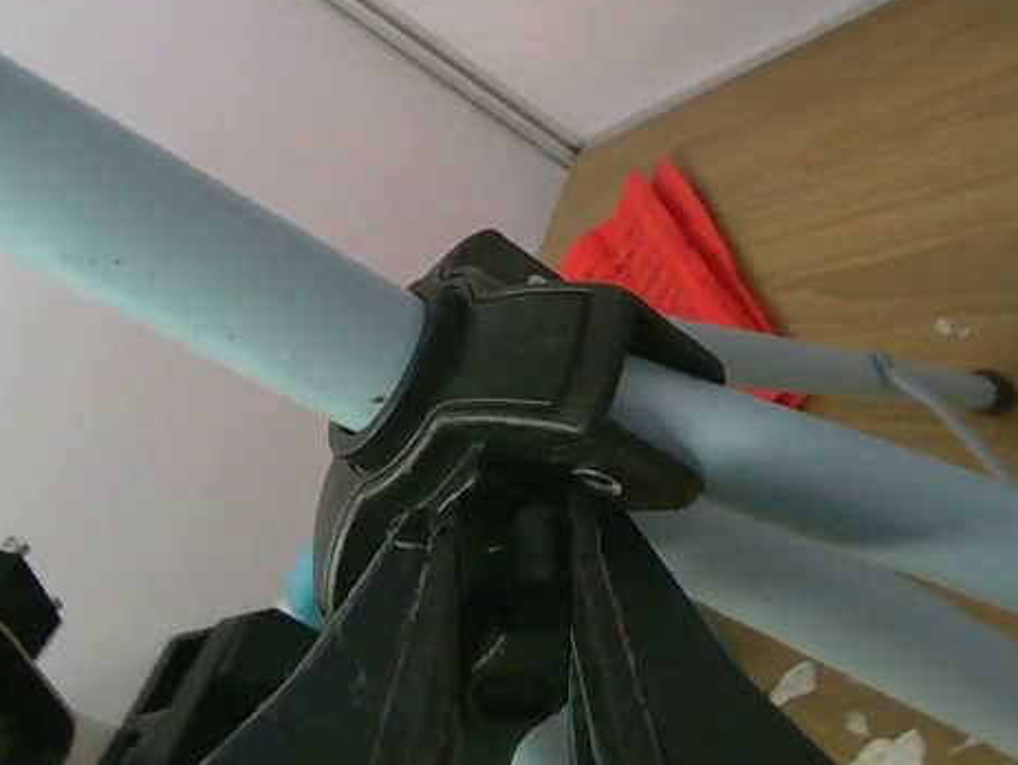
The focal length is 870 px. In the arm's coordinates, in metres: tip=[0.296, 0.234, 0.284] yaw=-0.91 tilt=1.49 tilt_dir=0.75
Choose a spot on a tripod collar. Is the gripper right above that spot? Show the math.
Tripod collar: at (529, 364)
Where the gripper would land: (514, 553)
Offset right in the image ≈ 0.017 m
Offset up in the image ≈ 0.009 m
Image right, in the arm's axes = (cos(yaw), sin(yaw)) = (cos(-0.91), sin(-0.91)) = (0.614, -0.790)
Image up, in the arm's axes = (-sin(yaw), cos(yaw)) = (0.790, 0.614)
Move = offset right · image right + offset up · image up = 0.017 · (0.614, -0.790) + 0.009 · (0.790, 0.614) = (0.018, -0.008) m
Goal = tip + move = (0.296, 0.234) + (0.018, -0.008) = (0.314, 0.226) m
Distance to move = √(0.018² + (-0.008)²) = 0.01970 m
Lined up (within 0.02 m)? 0.01970 < 0.02, so yes
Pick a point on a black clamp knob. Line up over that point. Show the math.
Black clamp knob: at (512, 596)
Where the gripper would land: (514, 553)
Offset right in the image ≈ 0.002 m
Offset up in the image ≈ -0.008 m
Image right, in the arm's axes = (cos(yaw), sin(yaw)) = (cos(-0.91), sin(-0.91)) = (0.614, -0.790)
Image up, in the arm's axes = (-sin(yaw), cos(yaw)) = (0.790, 0.614)
Move = offset right · image right + offset up · image up = 0.002 · (0.614, -0.790) + (-0.008) · (0.790, 0.614) = (-0.005, -0.006) m
Goal = tip + move = (0.296, 0.234) + (-0.005, -0.006) = (0.291, 0.228) m
Distance to move = √((-0.005)² + (-0.006)²) = 0.008 m
Lined up already (within 0.02 m)? 0.008 < 0.02, so yes
